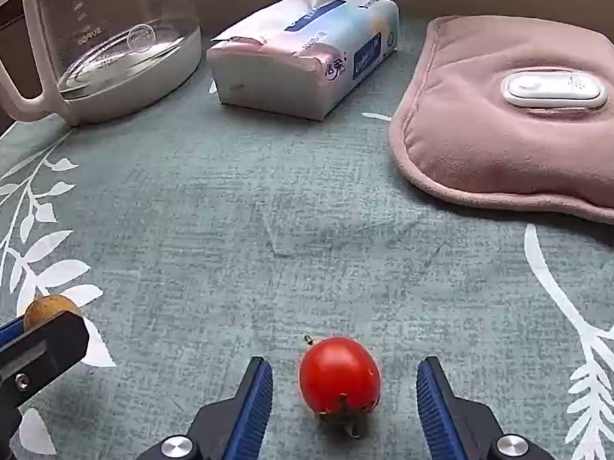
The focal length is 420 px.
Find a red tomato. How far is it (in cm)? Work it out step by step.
Position in the image: (339, 376)
Edge pixels: (299, 377), (380, 377)
Size in the image = 380 - 299 = 81 px
Real size ≈ 2.5 cm
Depth = focal length * real size / size in the image = 420 * 2.5 / 81 = 13.0 cm
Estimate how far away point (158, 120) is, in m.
0.28
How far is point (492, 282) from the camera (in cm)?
16.0
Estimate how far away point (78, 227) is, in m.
0.21
